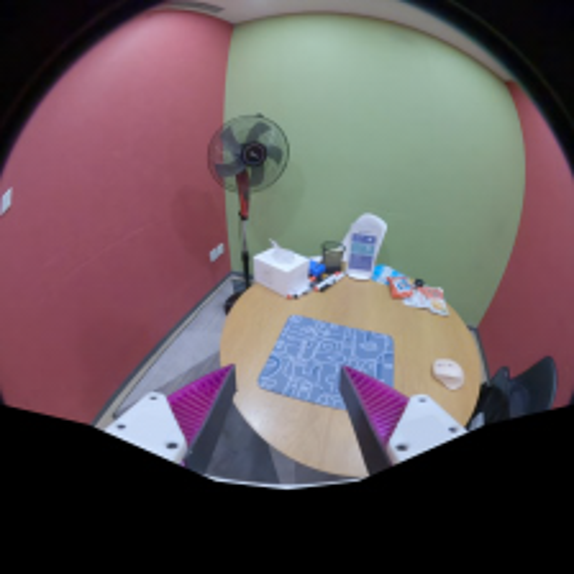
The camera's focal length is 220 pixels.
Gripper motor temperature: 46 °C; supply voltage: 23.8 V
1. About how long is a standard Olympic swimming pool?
50 metres
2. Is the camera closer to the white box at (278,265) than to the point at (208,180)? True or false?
true
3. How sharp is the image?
Fairly soft and low in resolution.
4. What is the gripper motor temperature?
46 °C
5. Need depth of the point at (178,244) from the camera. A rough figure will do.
Looks like 132 cm.
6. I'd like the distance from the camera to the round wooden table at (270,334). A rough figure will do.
The camera is 57 cm from the round wooden table at (270,334).
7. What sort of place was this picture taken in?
It was taken indoors, in a small room with painted walls.
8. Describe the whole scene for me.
A two-fingered gripper reaches toward a table holding a blue patterned mat, a white tissue box, a dark pen cup and some small packets. A fan on a stand is by the corner, and a dark chair is at the right. The walls behind are red and green.
